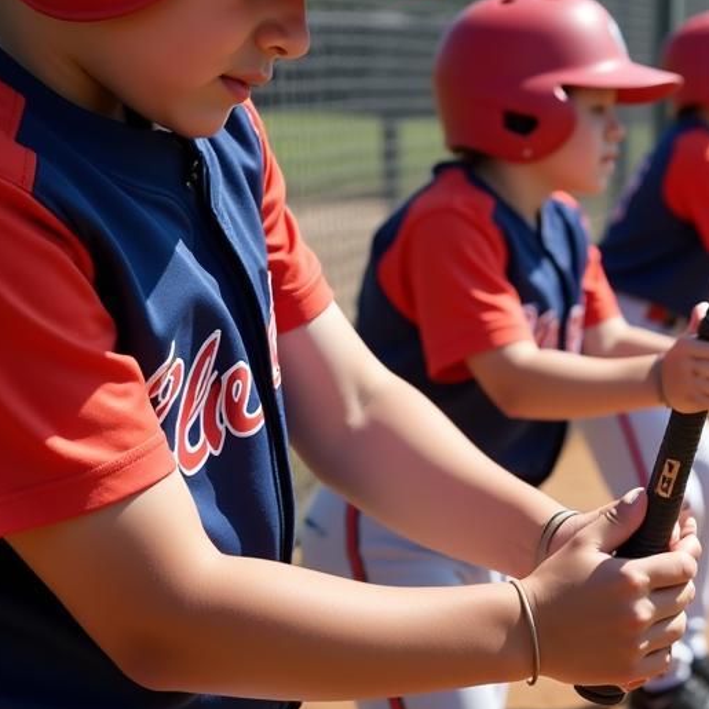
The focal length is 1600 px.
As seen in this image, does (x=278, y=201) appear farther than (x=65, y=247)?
Yes

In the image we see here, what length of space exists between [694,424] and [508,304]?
1.01 meters

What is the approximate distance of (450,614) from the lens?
4.48 ft

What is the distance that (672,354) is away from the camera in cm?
214

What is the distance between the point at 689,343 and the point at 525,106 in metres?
1.01

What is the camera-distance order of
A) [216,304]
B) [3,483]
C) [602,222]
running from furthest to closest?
1. [602,222]
2. [216,304]
3. [3,483]

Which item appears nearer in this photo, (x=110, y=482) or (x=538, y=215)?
(x=110, y=482)

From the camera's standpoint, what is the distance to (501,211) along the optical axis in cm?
284

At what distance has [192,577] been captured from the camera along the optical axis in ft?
4.22

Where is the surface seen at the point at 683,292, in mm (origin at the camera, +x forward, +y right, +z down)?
(4561, 950, -177)

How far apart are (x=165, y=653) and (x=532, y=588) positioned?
1.07ft

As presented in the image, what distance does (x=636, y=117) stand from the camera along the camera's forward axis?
9.07 meters

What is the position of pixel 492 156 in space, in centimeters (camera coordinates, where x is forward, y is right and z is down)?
(296, 26, -37)

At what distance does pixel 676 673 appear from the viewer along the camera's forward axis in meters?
3.69

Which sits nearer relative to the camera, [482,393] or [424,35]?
[482,393]

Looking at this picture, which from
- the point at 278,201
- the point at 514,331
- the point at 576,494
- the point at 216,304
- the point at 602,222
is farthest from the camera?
the point at 602,222

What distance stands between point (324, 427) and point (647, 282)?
2.91m

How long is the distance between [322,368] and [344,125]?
2.65m

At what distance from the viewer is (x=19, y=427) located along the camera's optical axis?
1242 mm

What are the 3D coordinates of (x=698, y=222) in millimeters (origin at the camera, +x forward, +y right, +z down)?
(4437, 969, -371)

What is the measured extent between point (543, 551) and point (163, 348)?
511 mm

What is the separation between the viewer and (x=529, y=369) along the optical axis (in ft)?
8.56

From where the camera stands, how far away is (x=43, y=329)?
1.26 meters
